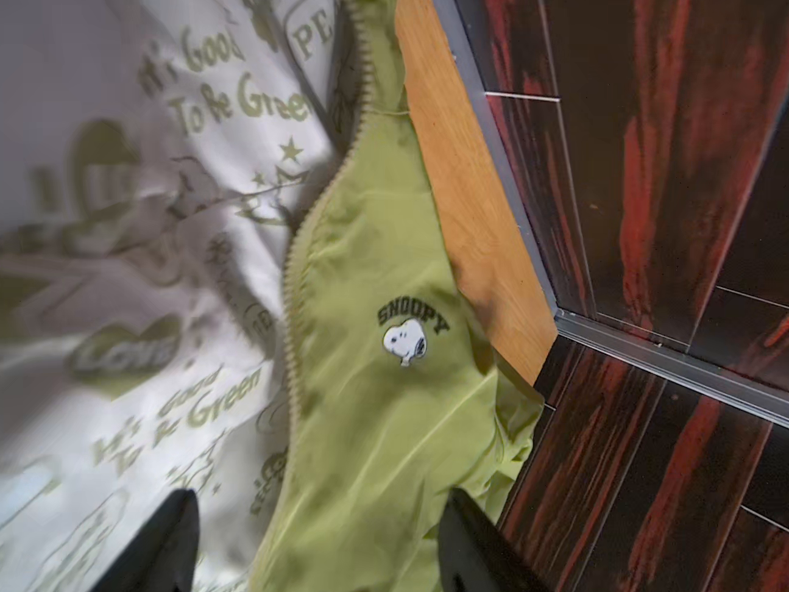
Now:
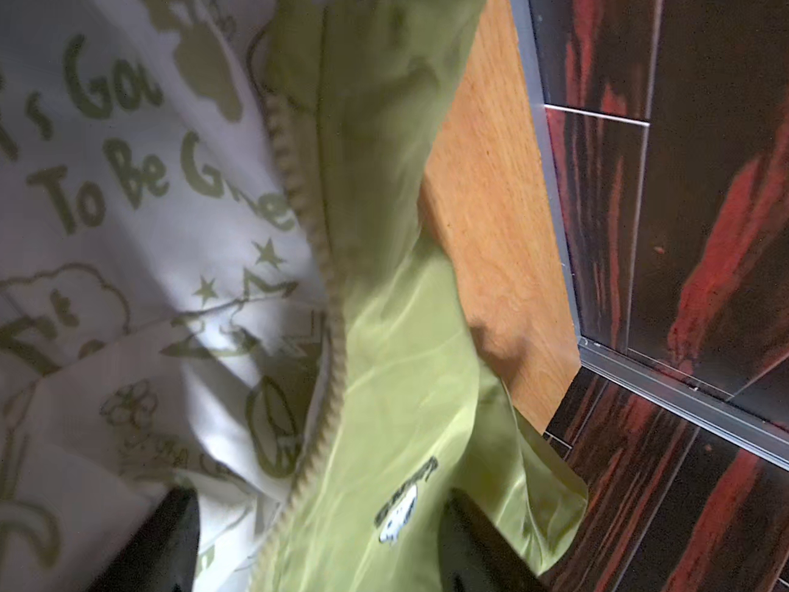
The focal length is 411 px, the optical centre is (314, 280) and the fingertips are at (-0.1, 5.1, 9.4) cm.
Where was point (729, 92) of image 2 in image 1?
[601, 69]
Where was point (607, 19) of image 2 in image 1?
[513, 23]
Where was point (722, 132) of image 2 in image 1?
[606, 100]
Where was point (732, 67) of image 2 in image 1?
[598, 52]
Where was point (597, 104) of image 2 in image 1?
[521, 88]
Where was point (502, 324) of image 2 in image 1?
[467, 273]
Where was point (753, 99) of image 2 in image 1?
[617, 73]
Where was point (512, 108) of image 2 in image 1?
[449, 90]
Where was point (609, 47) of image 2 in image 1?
[519, 44]
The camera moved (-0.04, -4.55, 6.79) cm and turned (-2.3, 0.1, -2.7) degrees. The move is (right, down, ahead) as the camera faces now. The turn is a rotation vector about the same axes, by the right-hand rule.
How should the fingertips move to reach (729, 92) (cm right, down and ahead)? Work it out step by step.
Match in image 1: (601, 69)
Lens distortion: small
Corrected for the turn = (601, 69) rotated by (2.3, -0.1, 2.7) degrees = (616, 62)
Shift in x = 616 - 729 = -113 px
Pixels from centre = 616 - 314 = 302 px
Depth = (focal length * move right - pixels from centre * move ahead) / shift = (411 * (-0.04) - 302 * 6.79) / (-113) = (-16.44 - 2050.58) / (-113) = -2067.02 / (-113) = 18.3 cm
Right of the camera: about 18.5 cm
Down from the camera: about -7.9 cm
Offset = (right, down, depth) - fingertips = (18.5, -7.9, 18.3) - (-0.1, 5.1, 9.4) = (18.6, -13.0, 8.9) cm
Between the fingers? no
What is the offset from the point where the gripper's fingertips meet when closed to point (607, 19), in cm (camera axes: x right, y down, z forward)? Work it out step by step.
Match in image 1: (513, 23)
Lens distortion: small
Corrected for the turn = (513, 23) rotated by (2.3, -0.1, 2.7) degrees = (530, 10)
Shift in x = 530 - 607 = -77 px
Pixels from centre = 530 - 314 = 216 px
Depth = (focal length * move right - pixels from centre * move ahead) / shift = (411 * (-0.04) - 216 * 6.79) / (-77) = (-16.44 - 1466.64) / (-77) = -1483.08 / (-77) = 19.3 cm
Right of the camera: about 13.7 cm
Down from the camera: about -11.5 cm
Offset = (right, down, depth) - fingertips = (13.7, -11.5, 19.3) - (-0.1, 5.1, 9.4) = (13.8, -16.6, 9.9) cm
Between the fingers? no
